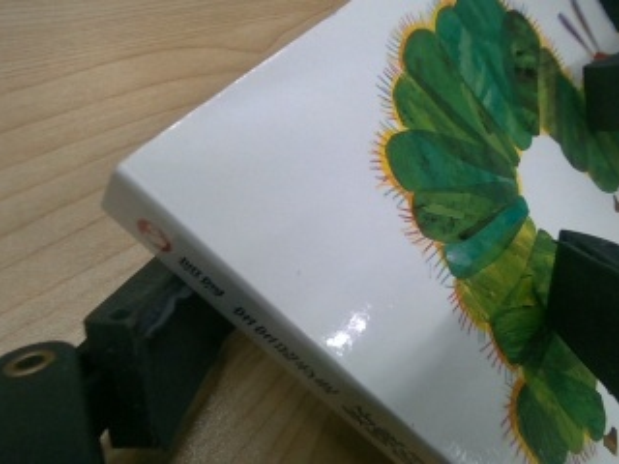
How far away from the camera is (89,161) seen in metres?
0.118

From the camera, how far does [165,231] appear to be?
0.063 meters

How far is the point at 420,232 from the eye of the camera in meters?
0.080

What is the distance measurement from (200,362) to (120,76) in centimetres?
10.1

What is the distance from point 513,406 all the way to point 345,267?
44 millimetres

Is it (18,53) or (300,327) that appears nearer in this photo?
(300,327)

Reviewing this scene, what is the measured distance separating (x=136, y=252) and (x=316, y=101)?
0.061m

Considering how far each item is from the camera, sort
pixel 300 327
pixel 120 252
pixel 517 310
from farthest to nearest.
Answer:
pixel 120 252 > pixel 517 310 > pixel 300 327

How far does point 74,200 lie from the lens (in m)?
0.111

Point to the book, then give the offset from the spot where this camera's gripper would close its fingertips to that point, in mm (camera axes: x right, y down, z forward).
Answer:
(322, 194), offset (-17, -14, -39)

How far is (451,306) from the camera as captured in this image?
78mm

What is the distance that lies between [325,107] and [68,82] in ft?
0.301

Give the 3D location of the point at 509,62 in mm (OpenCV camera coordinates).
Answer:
(55, -47, 111)

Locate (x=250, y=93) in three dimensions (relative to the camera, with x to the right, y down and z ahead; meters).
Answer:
(-0.010, -0.024, 0.074)

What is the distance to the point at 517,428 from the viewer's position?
77mm

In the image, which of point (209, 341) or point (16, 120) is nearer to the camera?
point (209, 341)

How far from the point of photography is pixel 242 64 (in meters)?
0.157

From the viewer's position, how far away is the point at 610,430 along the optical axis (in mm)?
88
